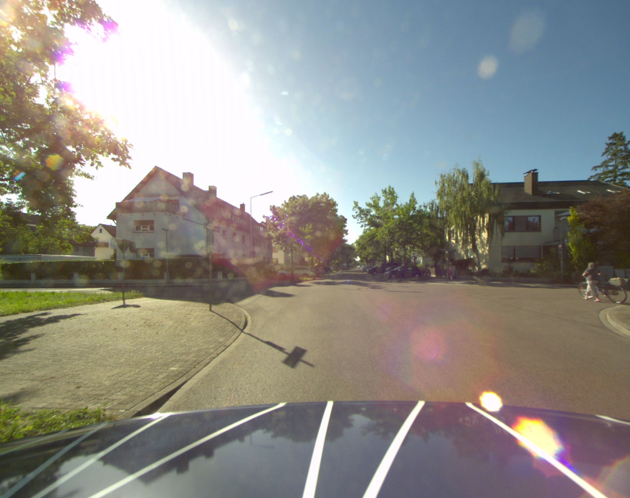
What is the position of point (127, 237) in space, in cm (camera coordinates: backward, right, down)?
(-2789, -1829, -100)

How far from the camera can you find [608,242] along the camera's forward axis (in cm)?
1686

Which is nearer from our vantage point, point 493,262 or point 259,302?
point 259,302

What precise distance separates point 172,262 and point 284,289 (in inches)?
488

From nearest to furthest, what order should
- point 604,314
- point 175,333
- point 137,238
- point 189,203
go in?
1. point 175,333
2. point 604,314
3. point 137,238
4. point 189,203

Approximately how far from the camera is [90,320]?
328 inches

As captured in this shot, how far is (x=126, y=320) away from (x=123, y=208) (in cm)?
2451

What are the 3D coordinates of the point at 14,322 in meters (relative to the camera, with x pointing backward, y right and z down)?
(-8.12, -8.52, 2.11)

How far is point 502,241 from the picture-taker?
23551 millimetres

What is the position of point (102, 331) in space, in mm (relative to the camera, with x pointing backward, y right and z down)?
(-6767, -5130, 2020)

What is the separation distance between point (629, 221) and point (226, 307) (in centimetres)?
2481

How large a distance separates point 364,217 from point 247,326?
92.3 ft

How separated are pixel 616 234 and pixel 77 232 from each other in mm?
29917

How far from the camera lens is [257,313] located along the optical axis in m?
9.45

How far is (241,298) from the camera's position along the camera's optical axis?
13.5 metres

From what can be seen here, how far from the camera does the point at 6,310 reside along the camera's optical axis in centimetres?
981

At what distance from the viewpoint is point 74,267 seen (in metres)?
25.3

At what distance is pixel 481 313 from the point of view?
8.71m

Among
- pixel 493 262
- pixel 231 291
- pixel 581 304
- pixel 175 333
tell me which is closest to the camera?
pixel 175 333

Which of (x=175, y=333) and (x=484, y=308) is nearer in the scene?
(x=175, y=333)

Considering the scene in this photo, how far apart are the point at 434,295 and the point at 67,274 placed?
30728 millimetres

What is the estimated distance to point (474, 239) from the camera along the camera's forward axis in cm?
2169

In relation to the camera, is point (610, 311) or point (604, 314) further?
point (610, 311)
